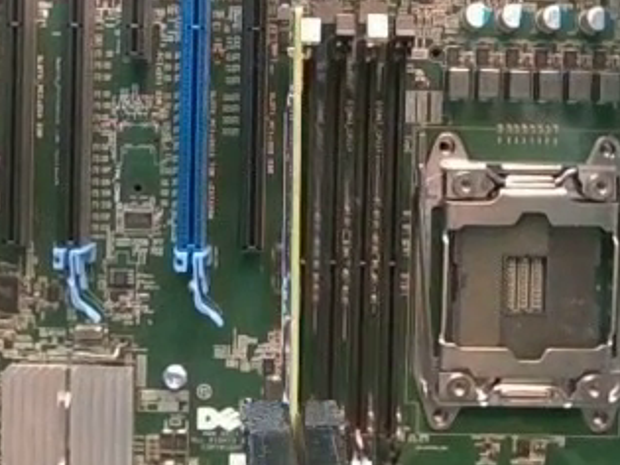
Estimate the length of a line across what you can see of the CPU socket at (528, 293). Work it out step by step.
Actual size ≈ 8.4 cm
Opposite edges: (527, 406), (530, 163)
Size in pixels = √((530 - 527)² + (406 - 163)²) = 243 px
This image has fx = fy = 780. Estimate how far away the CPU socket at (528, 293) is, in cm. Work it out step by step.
Distance from the camera = focal length · actual size / size in pixels = 780 · 8.4 / 243 = 27.0 cm
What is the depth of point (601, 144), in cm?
27.0
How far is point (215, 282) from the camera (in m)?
0.272
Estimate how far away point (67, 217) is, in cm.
26.3
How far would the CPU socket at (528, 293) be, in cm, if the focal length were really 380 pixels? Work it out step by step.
Distance from the camera = focal length · actual size / size in pixels = 380 · 8.4 / 243 = 13.1 cm
